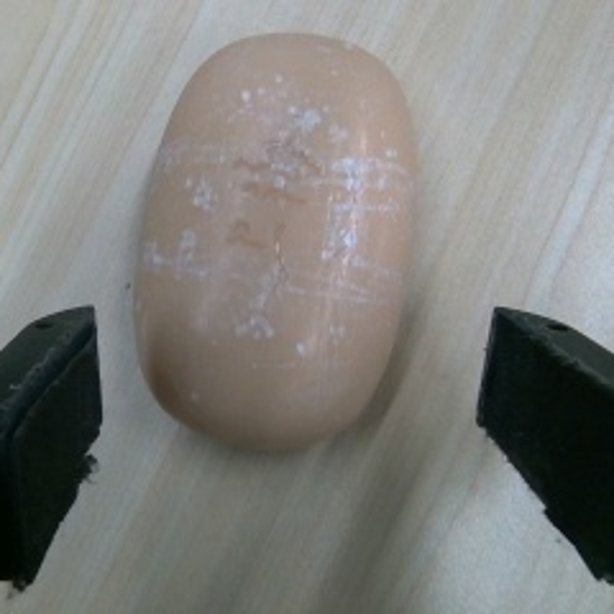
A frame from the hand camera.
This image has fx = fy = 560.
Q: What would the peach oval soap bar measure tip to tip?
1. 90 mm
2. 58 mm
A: 1
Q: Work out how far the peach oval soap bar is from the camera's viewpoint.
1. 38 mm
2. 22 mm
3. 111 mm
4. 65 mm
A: 3
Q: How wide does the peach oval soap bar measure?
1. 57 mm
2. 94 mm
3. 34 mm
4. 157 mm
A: 1
